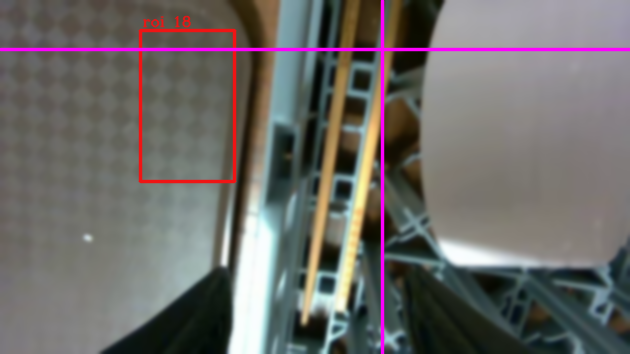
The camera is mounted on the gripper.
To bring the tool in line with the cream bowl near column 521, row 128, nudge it right.
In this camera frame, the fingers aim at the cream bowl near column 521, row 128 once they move up.
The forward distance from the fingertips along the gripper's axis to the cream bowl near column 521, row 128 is 1.8cm.
